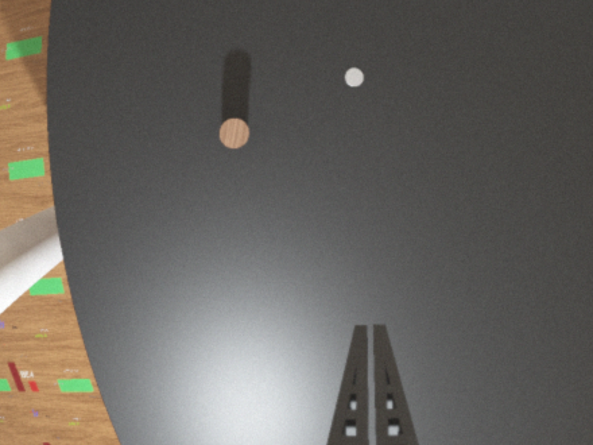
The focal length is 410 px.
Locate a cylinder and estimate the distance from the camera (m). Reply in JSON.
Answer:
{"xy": [233, 132], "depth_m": 0.332}

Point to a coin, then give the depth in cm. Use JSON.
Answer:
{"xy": [353, 77], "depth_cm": 38.5}

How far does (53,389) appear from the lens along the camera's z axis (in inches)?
45.12

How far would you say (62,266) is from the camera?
1.08 metres

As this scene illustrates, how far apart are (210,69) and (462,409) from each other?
53.7 cm

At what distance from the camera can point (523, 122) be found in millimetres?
426

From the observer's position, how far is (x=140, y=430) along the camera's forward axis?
0.43 meters

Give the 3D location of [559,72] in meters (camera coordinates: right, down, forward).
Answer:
(0.333, -0.198, 0.420)

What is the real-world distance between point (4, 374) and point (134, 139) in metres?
1.29

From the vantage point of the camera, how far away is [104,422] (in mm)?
1198

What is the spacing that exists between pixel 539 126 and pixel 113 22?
49.7 cm

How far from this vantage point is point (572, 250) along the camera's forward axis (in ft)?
1.57

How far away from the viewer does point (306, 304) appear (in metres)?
0.43

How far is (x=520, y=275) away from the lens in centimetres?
47.0

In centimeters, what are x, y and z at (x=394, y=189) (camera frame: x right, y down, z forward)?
(10.3, -3.5, 41.8)
